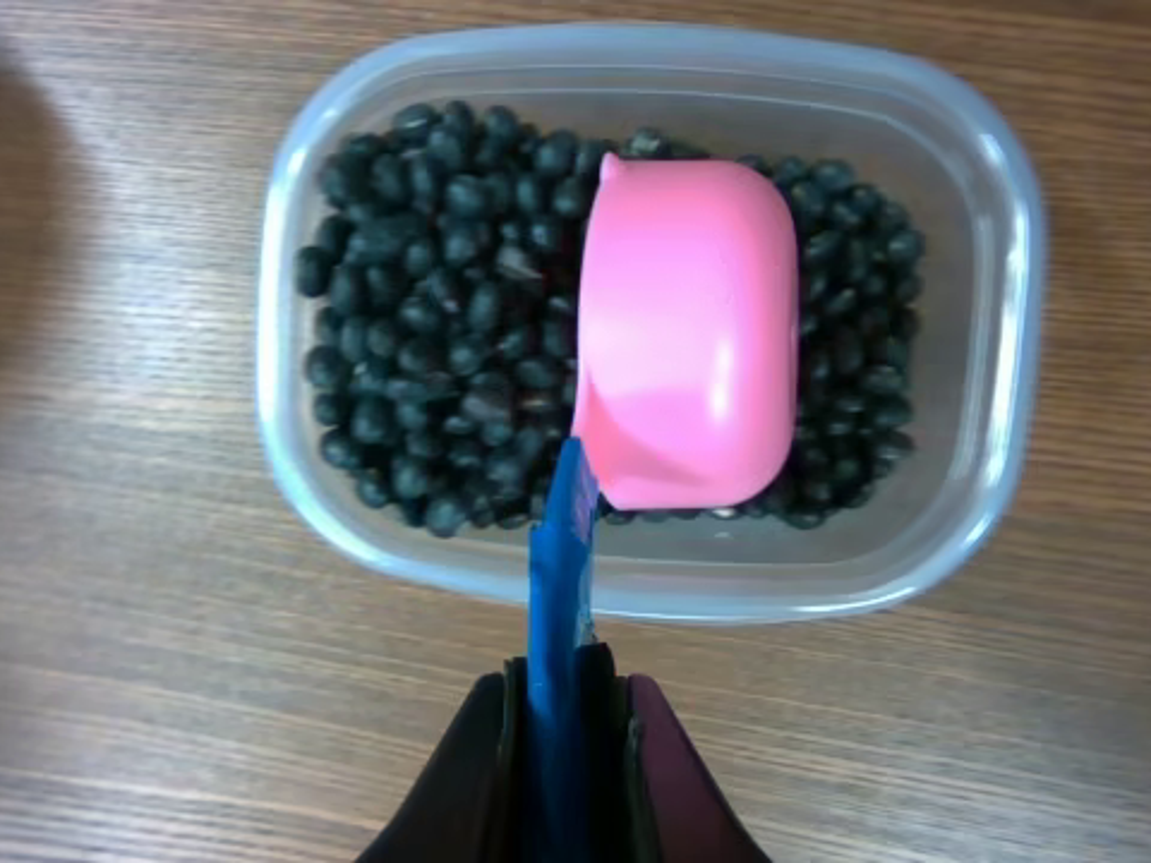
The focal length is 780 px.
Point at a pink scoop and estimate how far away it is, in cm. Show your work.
Pixel: (689, 267)
Edge pixels: (680, 506), (694, 161)
Span in the image = sqrt((694 - 680)^2 + (506 - 161)^2) = 345 px
Real span ≈ 6.6 cm
Depth = focal length * real span / span in the image = 780 * 6.6 / 345 = 14.9 cm
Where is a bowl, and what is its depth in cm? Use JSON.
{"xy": [742, 92], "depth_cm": 16.0}
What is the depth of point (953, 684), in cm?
23.0
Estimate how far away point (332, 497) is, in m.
0.167
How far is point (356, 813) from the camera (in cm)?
24.7
